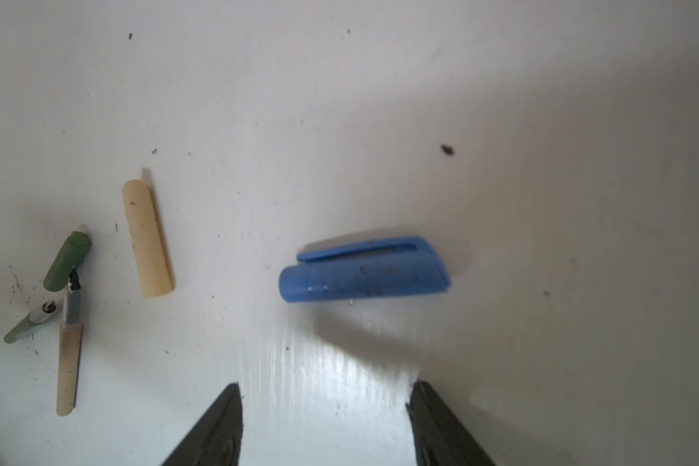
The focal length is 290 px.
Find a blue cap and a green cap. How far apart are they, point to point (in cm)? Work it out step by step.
Blue cap: pixel (389, 267), depth ≈ 8.8 cm
Green cap: pixel (74, 251), depth ≈ 18.3 cm
Gap across the image ≈ 18.2 cm
Depth gap = 18.3 - 8.8 = 9.5 cm
Straight-line distance = √(gap across the image² + depth gap²) = √(18.2² + 9.5²) = 20.5 cm
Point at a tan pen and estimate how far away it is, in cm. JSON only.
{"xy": [71, 324], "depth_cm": 20.0}
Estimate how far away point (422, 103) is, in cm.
8.7
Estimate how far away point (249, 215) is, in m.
0.122
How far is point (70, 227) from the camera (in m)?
0.201
